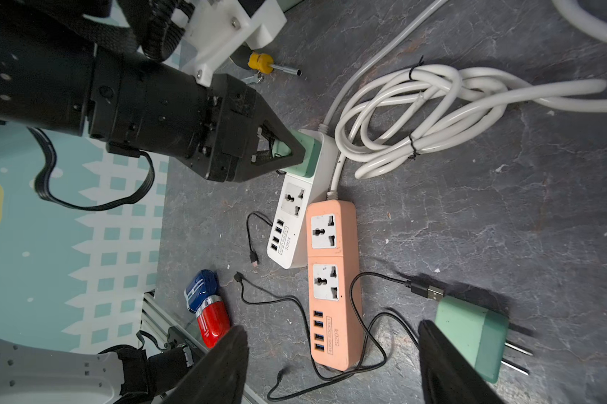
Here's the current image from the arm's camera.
[INFO] the screwdriver near (260, 61) lateral position vs fingertips: 109 millimeters to the left
[INFO] the electric shaver near (206, 311) horizontal side vs hand: left
[INFO] measured depth of the screwdriver near (260, 61): 371 millimeters
[INFO] which closer to hand, the white power strip near (289, 223) or the orange power strip near (331, 279): the orange power strip
[INFO] TCP approach offset of the electric shaver near (206, 311): 221 millimeters
